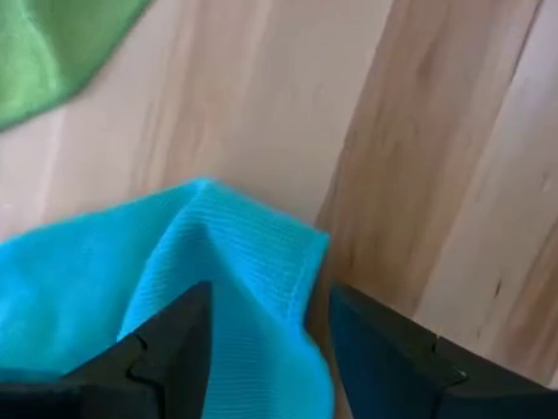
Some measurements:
**Lateral offset, tool tip to the green cloth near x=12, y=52? In millimetres, please.**
Left by 127 mm

**You're trying to reach the teal-blue microfiber towel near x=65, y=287. Move left or right?**
Left

**find the forward offset of the teal-blue microfiber towel from the fingertips along the approach axis
In millimetres, please.**
74 mm

